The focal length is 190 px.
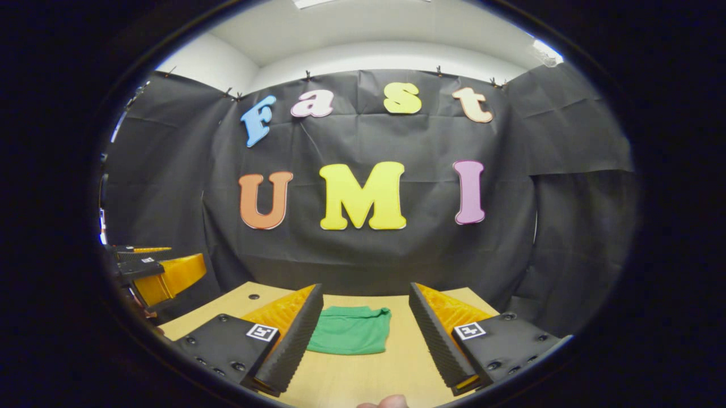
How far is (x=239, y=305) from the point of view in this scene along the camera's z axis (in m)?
0.507

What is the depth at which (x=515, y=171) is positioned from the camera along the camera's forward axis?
2.254 feet

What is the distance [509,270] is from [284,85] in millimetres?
1819

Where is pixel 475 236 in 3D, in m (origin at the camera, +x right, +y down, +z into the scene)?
(0.501, 0.144, 0.701)

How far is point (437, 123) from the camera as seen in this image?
0.775 metres

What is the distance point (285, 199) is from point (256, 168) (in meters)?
0.274

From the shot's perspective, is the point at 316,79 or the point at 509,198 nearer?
the point at 509,198

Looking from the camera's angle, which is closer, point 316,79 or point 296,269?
point 296,269

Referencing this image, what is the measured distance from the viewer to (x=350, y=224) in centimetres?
75.6

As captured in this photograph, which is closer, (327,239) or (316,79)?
(327,239)

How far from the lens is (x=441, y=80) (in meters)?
0.814

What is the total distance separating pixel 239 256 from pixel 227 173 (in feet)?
1.701

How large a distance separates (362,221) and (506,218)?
0.701 meters

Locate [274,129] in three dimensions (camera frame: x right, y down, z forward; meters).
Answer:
(-0.479, -0.483, 0.809)

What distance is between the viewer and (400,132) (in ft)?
2.574

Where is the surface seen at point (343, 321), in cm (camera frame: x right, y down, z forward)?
(-7.0, 44.2, 51.1)

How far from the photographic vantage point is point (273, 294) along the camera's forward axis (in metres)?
0.657

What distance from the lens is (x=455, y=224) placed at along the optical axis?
711 millimetres

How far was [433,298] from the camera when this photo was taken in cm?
11.2

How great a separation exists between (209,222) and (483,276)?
1.439m

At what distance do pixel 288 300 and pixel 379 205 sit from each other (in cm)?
65.6
